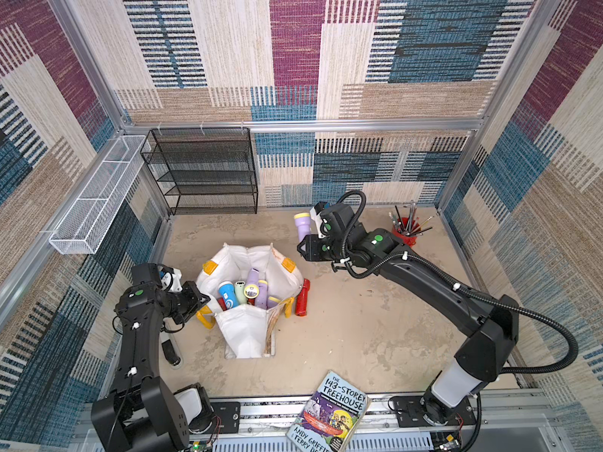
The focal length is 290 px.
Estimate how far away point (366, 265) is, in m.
0.547
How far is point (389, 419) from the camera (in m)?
0.749
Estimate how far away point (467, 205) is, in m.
1.097
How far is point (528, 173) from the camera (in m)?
0.801
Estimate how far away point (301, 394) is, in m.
0.803
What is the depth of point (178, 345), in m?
0.874
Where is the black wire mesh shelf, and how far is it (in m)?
(196, 175), 1.132 m
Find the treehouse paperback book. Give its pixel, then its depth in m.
(329, 419), 0.724 m
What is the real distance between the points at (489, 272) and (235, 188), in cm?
98.7
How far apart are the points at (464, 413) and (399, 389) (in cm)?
16.4
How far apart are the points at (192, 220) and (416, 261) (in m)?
0.955
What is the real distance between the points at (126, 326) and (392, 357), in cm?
70.9
